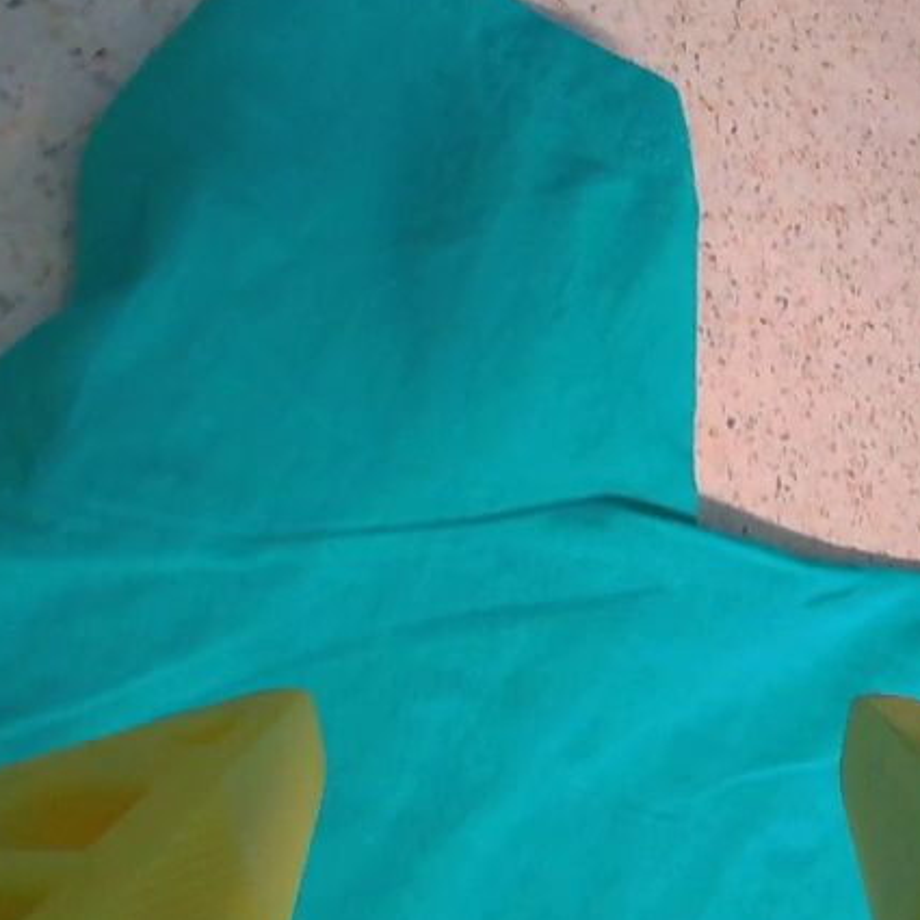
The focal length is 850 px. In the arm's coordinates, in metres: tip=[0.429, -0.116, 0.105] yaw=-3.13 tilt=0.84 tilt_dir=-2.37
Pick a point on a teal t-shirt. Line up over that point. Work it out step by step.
Teal t-shirt: pixel (377, 453)
Going straight down, the gripper lands at: (305, 632)
Gap right in the image ≈ 0.012 m
Gap up in the image ≈ 0.035 m
Image right, in the arm's axes = (cos(yaw), sin(yaw)) = (cos(-3.13), sin(-3.13)) = (-1.000, -0.012)
Image up, in the arm's axes = (-sin(yaw), cos(yaw)) = (0.012, -1.000)
Move = gap right × image right + gap up × image up = 0.012 × (-1.000, -0.012) + 0.035 × (0.012, -1.000) = (-0.012, -0.035) m
Goal = tip + move = (0.429, -0.116) + (-0.012, -0.035) = (0.417, -0.151) m
Distance to move = √((-0.012)² + (-0.035)²) = 0.037 m
Lined up before moving (within 0.02 m)? 0.037 ≥ 0.02, so no
